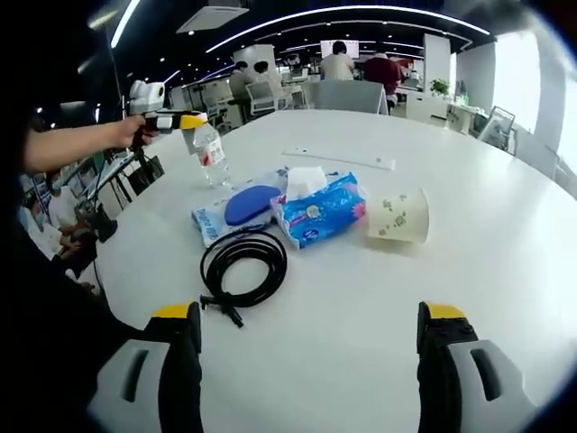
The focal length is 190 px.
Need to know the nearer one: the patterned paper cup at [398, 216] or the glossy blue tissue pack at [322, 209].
the patterned paper cup
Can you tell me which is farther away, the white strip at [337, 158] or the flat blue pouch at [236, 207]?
the white strip
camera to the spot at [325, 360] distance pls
about 15.8 cm
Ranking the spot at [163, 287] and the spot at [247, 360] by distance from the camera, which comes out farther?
the spot at [163, 287]
